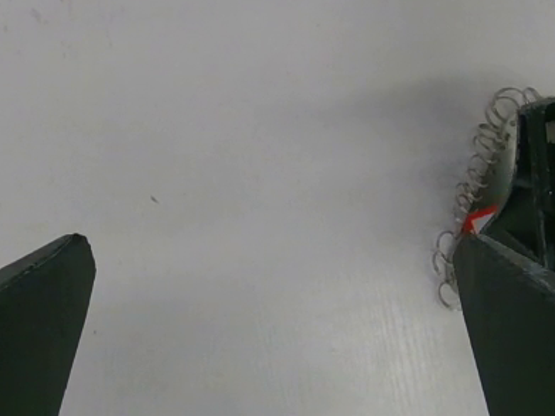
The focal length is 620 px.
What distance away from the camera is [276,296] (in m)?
0.43

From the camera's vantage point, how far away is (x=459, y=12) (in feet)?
1.54

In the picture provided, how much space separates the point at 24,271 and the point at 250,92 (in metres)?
0.36

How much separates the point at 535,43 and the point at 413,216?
168mm

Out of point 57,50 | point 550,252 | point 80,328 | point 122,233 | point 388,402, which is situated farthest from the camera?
point 57,50

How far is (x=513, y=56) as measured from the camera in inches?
18.07

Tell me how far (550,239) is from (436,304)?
0.487ft

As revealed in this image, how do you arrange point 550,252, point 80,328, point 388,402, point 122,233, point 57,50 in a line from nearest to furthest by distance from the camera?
point 80,328 < point 550,252 < point 388,402 < point 122,233 < point 57,50

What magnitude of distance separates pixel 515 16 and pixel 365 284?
0.785ft

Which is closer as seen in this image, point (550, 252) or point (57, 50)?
point (550, 252)

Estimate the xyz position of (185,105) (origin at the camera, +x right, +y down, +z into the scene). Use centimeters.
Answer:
(-6.9, -7.7, 45.9)

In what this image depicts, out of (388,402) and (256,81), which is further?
(256,81)

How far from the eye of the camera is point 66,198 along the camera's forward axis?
1.468 feet

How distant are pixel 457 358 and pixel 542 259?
0.475 feet

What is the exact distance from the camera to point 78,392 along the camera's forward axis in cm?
41.9

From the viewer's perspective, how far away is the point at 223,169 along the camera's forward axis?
448 mm

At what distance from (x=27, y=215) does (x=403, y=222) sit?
0.27 meters

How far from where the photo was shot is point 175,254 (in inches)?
17.18

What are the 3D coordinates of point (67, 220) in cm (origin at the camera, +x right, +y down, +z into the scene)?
(-15.1, 0.9, 44.4)

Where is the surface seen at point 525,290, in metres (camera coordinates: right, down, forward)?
(0.044, 0.014, 0.109)

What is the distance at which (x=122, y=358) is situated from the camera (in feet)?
1.39

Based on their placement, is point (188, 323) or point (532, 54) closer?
point (188, 323)

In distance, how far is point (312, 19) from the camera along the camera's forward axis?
471 millimetres
